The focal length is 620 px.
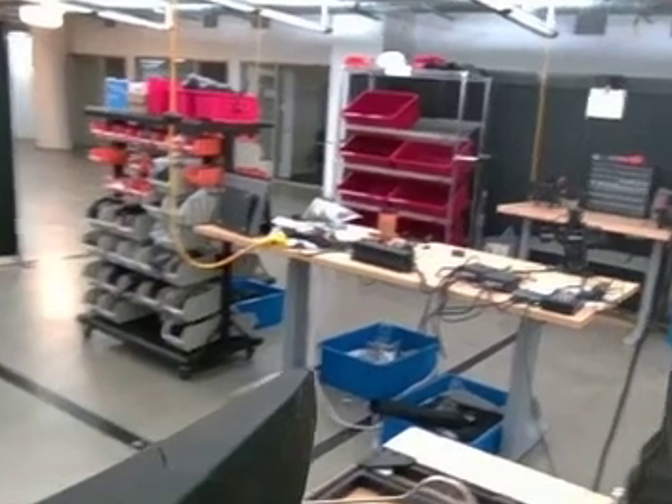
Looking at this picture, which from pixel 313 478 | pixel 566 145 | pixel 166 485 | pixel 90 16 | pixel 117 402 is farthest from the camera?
pixel 90 16

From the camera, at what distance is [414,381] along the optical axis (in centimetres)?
292.1

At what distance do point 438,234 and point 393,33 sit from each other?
189.2 centimetres

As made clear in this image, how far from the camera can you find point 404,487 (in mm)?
763

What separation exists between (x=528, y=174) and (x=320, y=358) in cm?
256.7

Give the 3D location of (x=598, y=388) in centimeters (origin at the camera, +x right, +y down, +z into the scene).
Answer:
(140.8, 73.6, 310.3)

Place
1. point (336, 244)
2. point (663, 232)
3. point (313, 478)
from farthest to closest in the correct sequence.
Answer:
1. point (663, 232)
2. point (336, 244)
3. point (313, 478)

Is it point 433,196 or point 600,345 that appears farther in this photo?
point 433,196

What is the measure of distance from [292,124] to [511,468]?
16.692 feet

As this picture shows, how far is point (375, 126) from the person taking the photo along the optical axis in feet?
16.452

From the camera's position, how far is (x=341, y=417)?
9.107 ft

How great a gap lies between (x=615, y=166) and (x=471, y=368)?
2.100 metres

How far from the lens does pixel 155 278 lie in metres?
3.141

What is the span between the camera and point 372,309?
3.905 m

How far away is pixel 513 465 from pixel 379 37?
5124 mm

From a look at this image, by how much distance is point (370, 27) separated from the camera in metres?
5.500

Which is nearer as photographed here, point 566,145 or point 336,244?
point 336,244

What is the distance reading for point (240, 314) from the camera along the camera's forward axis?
11.052ft

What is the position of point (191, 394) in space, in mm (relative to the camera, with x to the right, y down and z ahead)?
(-656, 664, 2956)

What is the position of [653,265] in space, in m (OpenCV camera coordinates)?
(2.120, 0.080, 3.843)

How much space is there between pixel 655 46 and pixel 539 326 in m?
3.105

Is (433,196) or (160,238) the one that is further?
(433,196)

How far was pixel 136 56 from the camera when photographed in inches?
213.44
